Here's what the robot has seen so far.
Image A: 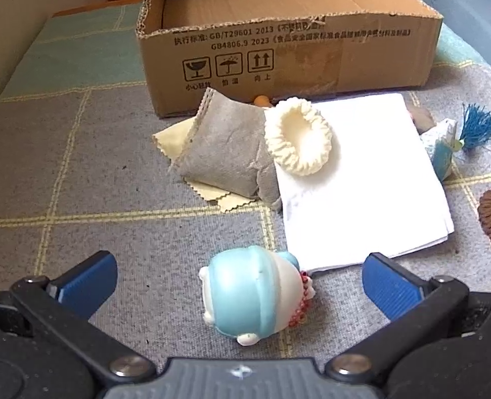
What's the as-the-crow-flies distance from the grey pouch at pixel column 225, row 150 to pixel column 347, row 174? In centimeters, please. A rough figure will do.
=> Around 8 centimetres
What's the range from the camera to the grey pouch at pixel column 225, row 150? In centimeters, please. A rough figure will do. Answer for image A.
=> Around 24 centimetres
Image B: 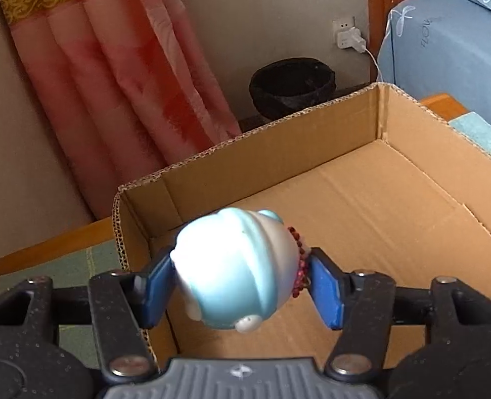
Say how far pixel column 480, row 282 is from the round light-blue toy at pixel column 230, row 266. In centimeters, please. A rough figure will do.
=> Around 20 centimetres
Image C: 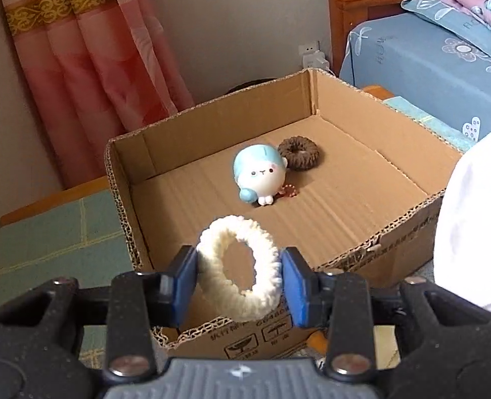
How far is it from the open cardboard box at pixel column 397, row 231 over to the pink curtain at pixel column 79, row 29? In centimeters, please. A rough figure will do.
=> Around 69 centimetres
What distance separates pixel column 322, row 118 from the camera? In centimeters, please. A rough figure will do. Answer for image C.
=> Around 44 centimetres
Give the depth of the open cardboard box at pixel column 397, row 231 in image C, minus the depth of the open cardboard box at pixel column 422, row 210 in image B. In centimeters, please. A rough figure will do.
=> -6 centimetres
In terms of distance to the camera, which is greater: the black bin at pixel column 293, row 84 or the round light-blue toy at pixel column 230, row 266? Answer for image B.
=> The black bin
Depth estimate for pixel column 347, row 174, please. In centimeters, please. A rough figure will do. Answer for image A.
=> Around 23 centimetres
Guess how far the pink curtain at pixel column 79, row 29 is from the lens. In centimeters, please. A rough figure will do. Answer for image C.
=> Around 63 centimetres
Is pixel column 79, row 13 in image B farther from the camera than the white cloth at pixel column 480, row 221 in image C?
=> Yes
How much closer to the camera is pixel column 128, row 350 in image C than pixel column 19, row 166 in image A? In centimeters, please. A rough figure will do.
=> 20 centimetres
